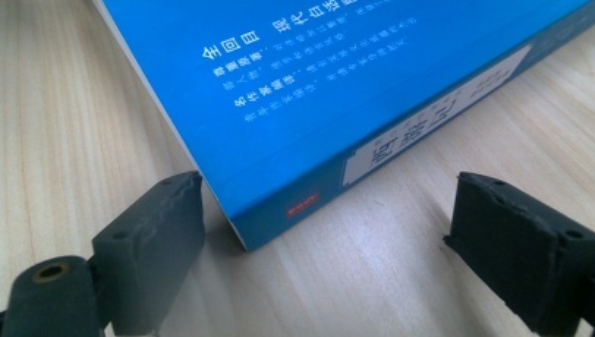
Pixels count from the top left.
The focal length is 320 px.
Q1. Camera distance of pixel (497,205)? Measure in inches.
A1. About 2.8 inches

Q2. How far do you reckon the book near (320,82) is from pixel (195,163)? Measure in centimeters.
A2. About 4.1 centimeters

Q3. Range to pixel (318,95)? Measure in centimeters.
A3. About 9.0 centimeters

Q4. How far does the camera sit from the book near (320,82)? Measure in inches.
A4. About 3.6 inches

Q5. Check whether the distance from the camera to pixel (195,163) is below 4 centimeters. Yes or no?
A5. No

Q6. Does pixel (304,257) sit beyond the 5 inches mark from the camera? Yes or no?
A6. No

